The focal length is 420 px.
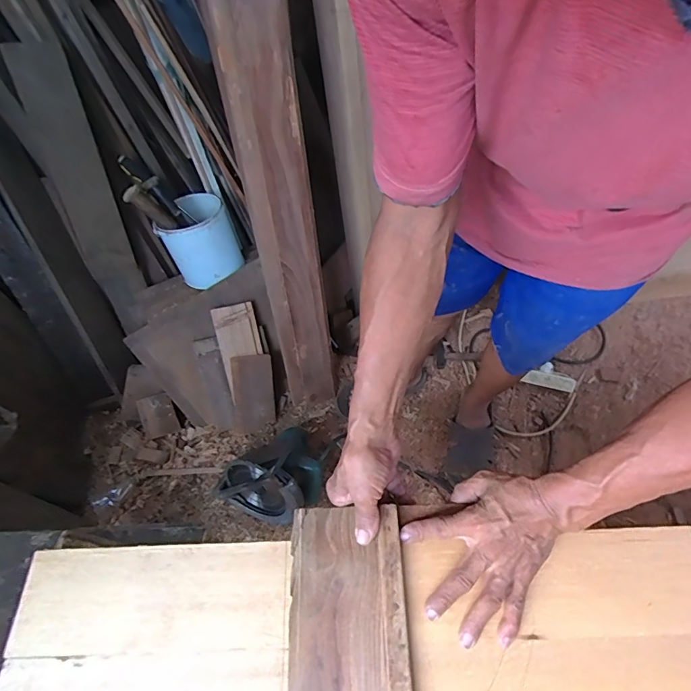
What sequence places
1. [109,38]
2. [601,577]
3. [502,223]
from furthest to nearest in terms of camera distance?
[109,38] → [502,223] → [601,577]

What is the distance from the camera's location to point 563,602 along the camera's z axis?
442 millimetres

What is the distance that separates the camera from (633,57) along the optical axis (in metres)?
0.205

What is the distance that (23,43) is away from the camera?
75.3 cm

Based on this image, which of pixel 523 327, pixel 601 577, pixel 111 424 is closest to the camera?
pixel 601 577

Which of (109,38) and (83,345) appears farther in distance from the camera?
(83,345)

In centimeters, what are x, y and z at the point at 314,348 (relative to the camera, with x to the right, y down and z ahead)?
(-8.1, 0.8, 109.0)

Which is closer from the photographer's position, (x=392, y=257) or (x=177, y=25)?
(x=392, y=257)

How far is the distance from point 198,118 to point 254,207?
33.5cm

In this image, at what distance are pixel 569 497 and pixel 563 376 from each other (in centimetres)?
87.3

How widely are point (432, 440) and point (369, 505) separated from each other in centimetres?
75.4

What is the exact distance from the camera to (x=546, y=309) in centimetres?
64.8

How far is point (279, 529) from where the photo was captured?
3.253 feet

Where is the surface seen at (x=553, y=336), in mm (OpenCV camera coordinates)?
(336, -15, 683)

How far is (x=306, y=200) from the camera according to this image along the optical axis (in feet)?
2.854

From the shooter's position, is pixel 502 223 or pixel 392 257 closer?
pixel 392 257

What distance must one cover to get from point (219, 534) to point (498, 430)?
0.779 meters

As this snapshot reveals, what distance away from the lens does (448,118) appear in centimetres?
29.9

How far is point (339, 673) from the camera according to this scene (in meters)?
0.408

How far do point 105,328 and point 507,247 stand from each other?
4.059 feet

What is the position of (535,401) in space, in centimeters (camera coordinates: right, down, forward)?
(54.8, 16.2, 121.6)

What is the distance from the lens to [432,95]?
0.282 meters

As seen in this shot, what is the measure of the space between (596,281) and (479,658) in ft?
1.596
